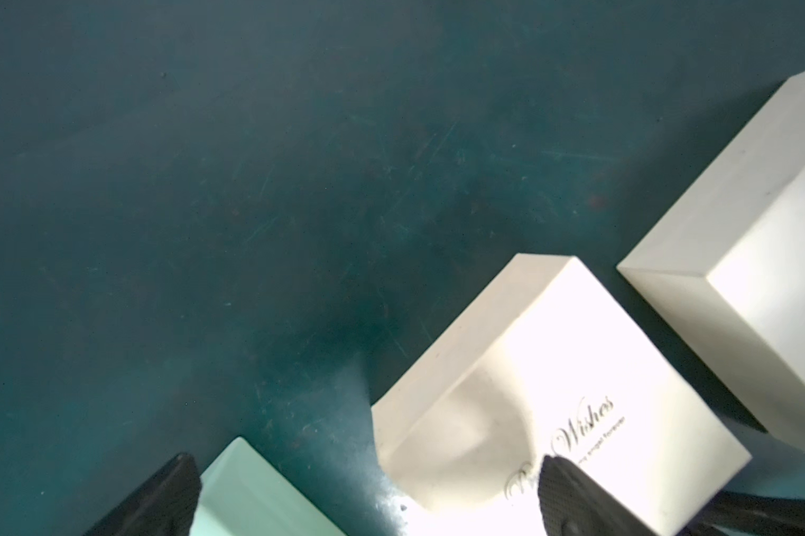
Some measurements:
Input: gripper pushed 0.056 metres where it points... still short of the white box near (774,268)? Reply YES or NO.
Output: NO.
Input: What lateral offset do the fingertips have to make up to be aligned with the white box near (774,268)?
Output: Right by 112 millimetres.
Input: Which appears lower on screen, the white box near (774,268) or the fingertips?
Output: The fingertips.
